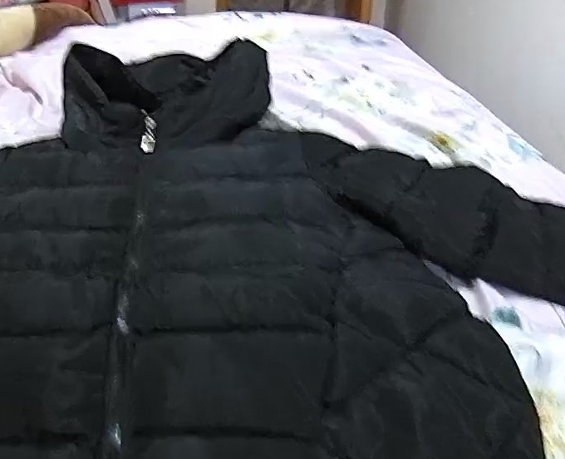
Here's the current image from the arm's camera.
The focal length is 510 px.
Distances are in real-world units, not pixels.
Operator: Calculate the distance from the point at 79,390 to the point at 342,283.
Robot: 203 mm.
Operator: As seen in the photo, which lies farther from the camera: the point at 79,390 or the point at 424,20?
Robot: The point at 424,20.
Operator: Where along the depth axis is the point at 174,359, counting from the camera?
Robot: 303 mm.
Operator: Work out how far the point at 342,283 is from the camera's viewpoint.
Robot: 383 mm.
Operator: please estimate depth for the point at 169,435
Robot: 259 mm.
Operator: Checking: how far is the point at 400,285 from my camera right now?
Robot: 379 mm.
Operator: Any idea how far the point at 281,293 is from the point at 174,359?
Robot: 95 mm.
Operator: How far into the scene is the point at 281,293, counting from the camera?
Robot: 363 mm.
